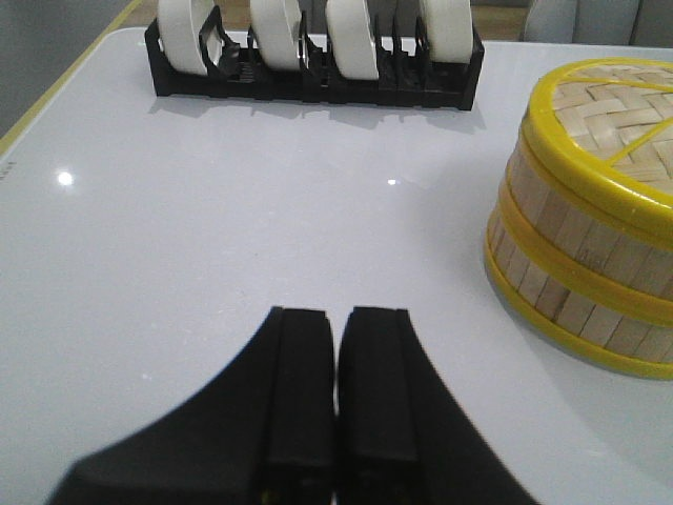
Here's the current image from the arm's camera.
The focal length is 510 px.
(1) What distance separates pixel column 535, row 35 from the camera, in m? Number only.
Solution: 0.893
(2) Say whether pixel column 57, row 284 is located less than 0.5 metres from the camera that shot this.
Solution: Yes.
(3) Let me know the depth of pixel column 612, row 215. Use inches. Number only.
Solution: 12.3
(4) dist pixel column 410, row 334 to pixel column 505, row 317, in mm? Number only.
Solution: 329
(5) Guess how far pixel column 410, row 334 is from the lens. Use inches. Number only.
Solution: 4.2
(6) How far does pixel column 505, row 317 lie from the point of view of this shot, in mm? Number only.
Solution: 410
